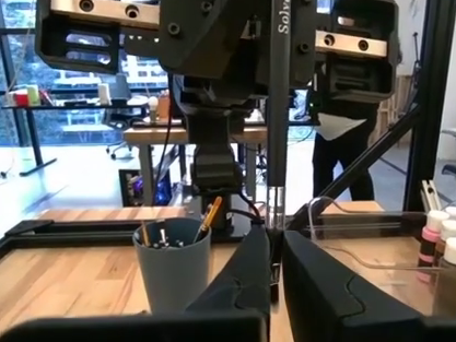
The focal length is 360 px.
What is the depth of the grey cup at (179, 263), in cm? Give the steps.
True size ~ 7.2 cm
Edges: (142, 269), (209, 260)
Size in pixels = sqrt((209 - 142)**2 + (269 - 260)**2) = 68 px
Depth = focal length * true size / size in pixels = 360 * 7.2 / 68 = 38.1 cm
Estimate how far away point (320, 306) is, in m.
0.067
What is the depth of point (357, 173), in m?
0.601
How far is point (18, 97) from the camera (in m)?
3.836
